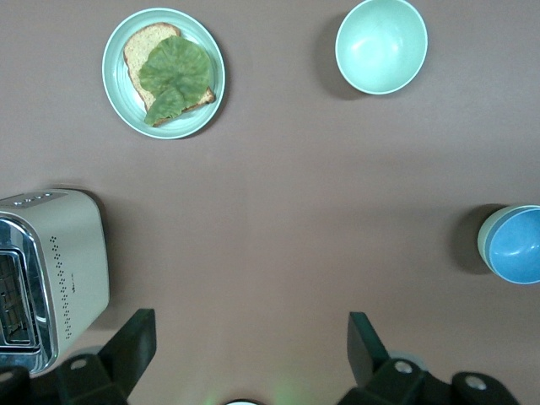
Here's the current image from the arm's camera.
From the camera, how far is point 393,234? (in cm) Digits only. 60.1
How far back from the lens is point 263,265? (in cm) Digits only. 62.1
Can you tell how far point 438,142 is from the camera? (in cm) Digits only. 56.1
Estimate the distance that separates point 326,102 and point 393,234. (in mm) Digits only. 269
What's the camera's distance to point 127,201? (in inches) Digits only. 23.5
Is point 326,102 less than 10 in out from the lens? no
